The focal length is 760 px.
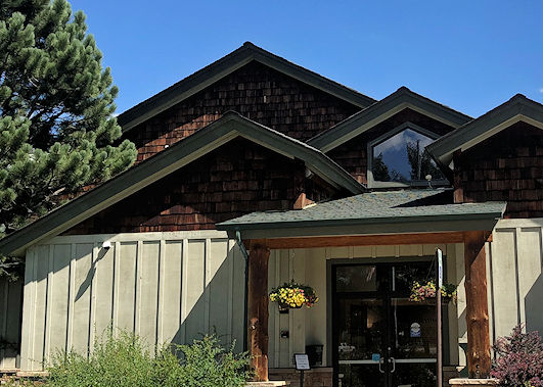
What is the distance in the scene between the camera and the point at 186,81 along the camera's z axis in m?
19.3

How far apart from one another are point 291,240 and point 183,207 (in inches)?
101

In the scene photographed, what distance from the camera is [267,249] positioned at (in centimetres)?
1228

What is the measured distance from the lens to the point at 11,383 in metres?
7.84

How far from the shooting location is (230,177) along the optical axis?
13.8 meters

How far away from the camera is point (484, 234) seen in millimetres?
11204

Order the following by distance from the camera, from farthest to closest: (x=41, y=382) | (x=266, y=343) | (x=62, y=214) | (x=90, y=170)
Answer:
(x=90, y=170) > (x=62, y=214) > (x=266, y=343) > (x=41, y=382)

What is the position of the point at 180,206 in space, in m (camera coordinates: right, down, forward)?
(-1.61, 0.24, 13.99)

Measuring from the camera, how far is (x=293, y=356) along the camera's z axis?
1314 cm

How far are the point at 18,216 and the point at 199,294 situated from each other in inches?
202

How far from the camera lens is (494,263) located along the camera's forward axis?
477 inches

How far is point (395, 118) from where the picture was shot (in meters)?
15.9

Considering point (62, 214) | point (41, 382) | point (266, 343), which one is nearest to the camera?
point (41, 382)

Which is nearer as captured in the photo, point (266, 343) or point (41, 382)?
point (41, 382)

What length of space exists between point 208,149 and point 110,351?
160 inches

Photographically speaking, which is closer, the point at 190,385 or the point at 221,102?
the point at 190,385

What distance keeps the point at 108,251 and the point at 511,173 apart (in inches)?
287

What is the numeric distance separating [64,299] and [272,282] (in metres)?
3.87

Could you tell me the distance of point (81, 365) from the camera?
34.4 ft

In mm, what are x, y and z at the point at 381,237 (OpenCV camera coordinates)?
(1739, 692, 11893)

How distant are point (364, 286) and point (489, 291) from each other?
2367 millimetres

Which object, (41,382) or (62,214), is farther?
(62,214)

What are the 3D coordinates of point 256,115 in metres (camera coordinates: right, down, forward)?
(-0.35, -1.89, 18.90)
